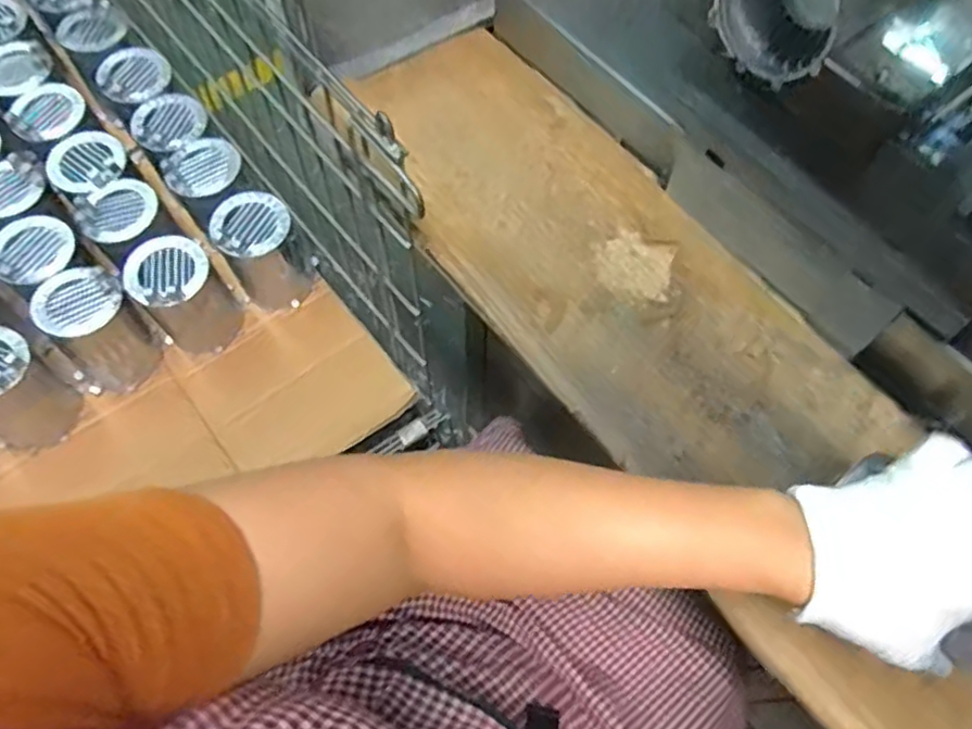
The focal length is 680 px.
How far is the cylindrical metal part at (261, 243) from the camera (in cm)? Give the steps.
Opposite edges: (227, 197), (299, 304)
Real size ≈ 15.6 cm
Size in pixels = √((299 − 227)² + (304 − 197)²) = 129 px
Depth = focal length × real size / size in pixels = 680 × 15.6 / 129 = 82.2 cm
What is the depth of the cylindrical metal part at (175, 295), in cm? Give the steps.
Opposite edges: (138, 244), (233, 341)
Real size ≈ 15.8 cm
Size in pixels = √((233 − 138)² + (341 − 244)²) = 136 px
Depth = focal length × real size / size in pixels = 680 × 15.8 / 136 = 79.0 cm
